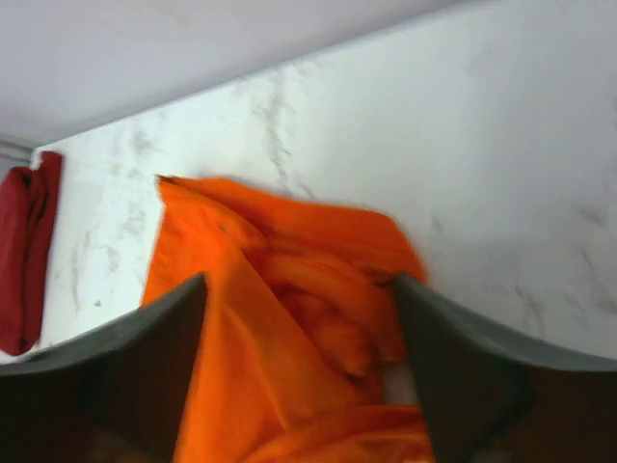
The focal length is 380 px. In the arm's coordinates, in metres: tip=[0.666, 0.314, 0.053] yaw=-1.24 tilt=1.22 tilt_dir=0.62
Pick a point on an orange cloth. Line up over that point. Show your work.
Orange cloth: at (301, 332)
Spot straight below the gripper: (320, 287)
Offset right in the image ≈ -0.005 m
Offset up in the image ≈ -0.018 m
Image right, in the arm's axes = (cos(yaw), sin(yaw)) = (cos(-1.24), sin(-1.24)) = (0.325, -0.946)
Image up, in the arm's axes = (-sin(yaw), cos(yaw)) = (0.946, 0.325)
Move = offset right × image right + offset up × image up = -0.005 × (0.325, -0.946) + (-0.018) × (0.946, 0.325) = (-0.019, -0.001) m
Target = tip + move = (0.666, 0.314) + (-0.019, -0.001) = (0.647, 0.313) m
Length of the move = √((-0.019)² + (-0.001)²) = 0.019 m
Already lined up (within 0.02 m)? 0.019 < 0.02, so yes
